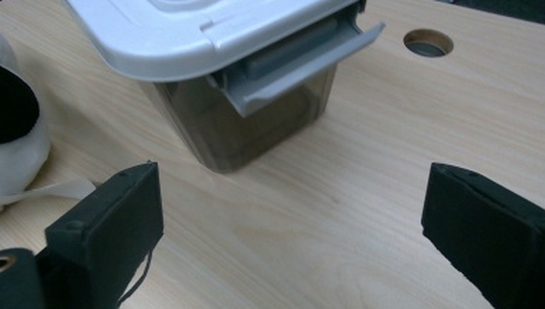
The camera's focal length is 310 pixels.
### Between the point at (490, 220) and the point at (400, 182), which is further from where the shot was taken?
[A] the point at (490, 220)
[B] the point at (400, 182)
[B] the point at (400, 182)

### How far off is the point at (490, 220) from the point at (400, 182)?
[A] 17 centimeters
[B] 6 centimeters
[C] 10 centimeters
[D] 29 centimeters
[A] 17 centimeters

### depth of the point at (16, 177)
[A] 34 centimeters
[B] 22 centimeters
[B] 22 centimeters

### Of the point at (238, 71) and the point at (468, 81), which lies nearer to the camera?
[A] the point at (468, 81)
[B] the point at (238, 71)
[B] the point at (238, 71)

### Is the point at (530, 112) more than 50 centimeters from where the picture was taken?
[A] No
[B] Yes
[A] No

